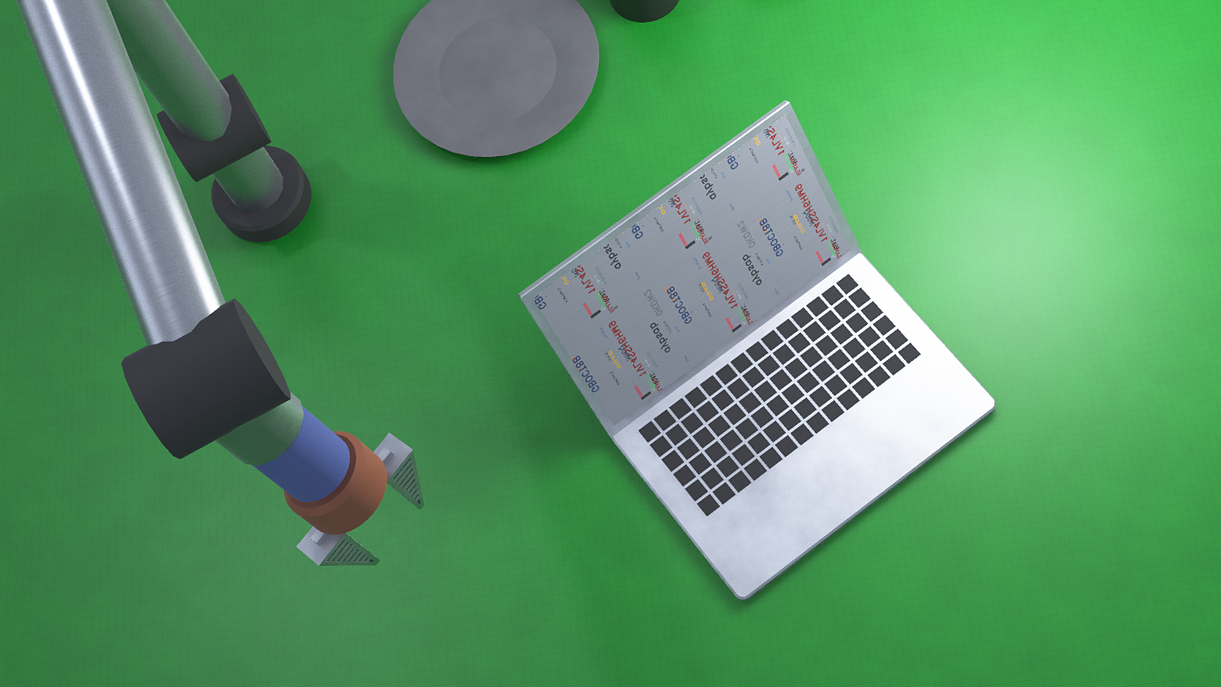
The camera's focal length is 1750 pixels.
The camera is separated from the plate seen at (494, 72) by 1.90 meters.
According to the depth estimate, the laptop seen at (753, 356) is 1.73 meters from the camera.
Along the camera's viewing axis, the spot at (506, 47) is 1.91 meters out.
